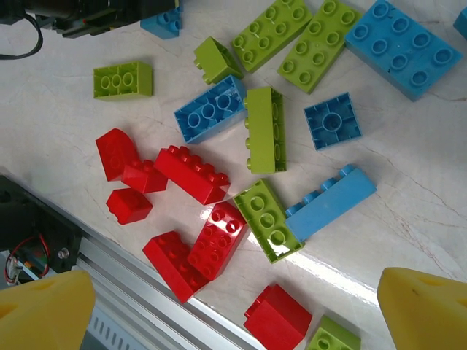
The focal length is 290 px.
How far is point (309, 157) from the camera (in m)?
0.229
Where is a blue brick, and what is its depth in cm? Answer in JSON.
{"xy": [409, 56], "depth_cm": 18.0}
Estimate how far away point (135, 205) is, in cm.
28.5
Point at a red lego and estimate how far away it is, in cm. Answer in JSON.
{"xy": [184, 168], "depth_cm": 24.5}
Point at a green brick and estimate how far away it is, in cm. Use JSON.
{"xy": [279, 25], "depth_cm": 22.2}
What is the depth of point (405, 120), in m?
0.198
